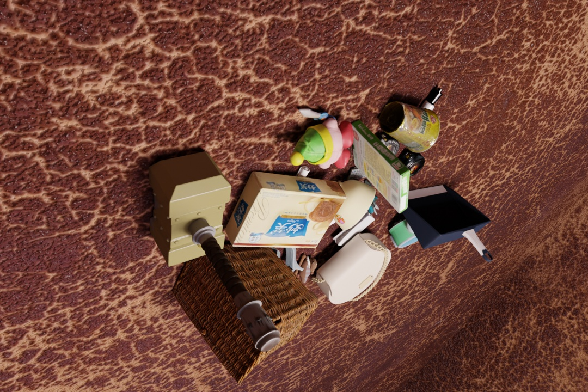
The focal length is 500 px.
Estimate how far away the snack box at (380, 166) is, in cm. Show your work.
Edges: (353, 121), (401, 212)
Actual size ~ 21.1 cm
Apparent size = sqrt((401 - 353)**2 + (212 - 121)**2) = 103 px
Depth = focal length * actual size / apparent size = 500 * 21.1 / 103 = 102.4 cm
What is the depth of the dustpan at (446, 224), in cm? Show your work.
Edges: (405, 219), (489, 219)
Actual size ~ 22.5 cm
Apparent size = 489 - 405 = 84 px
Depth = focal length * actual size / apparent size = 500 * 22.5 / 84 = 133.9 cm
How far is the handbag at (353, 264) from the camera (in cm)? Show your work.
Edges: (326, 296), (383, 243)
Actual size ~ 21.2 cm
Apparent size = sqrt((383 - 326)**2 + (296 - 243)**2) = 78 px
Depth = focal length * actual size / apparent size = 500 * 21.2 / 78 = 135.9 cm
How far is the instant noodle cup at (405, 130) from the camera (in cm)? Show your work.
Edges: (378, 118), (439, 134)
Actual size ~ 13.2 cm
Apparent size = sqrt((439 - 378)**2 + (134 - 118)**2) = 63 px
Depth = focal length * actual size / apparent size = 500 * 13.2 / 63 = 104.8 cm
